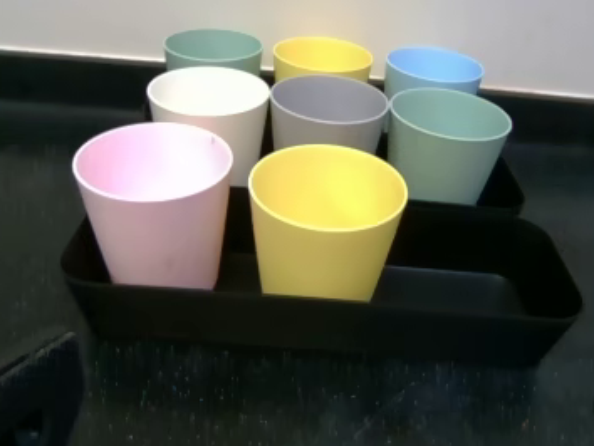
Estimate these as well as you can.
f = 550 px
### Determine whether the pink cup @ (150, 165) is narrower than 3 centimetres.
Nope

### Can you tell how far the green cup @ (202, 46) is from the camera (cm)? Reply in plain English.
Depth: 41.4 centimetres.

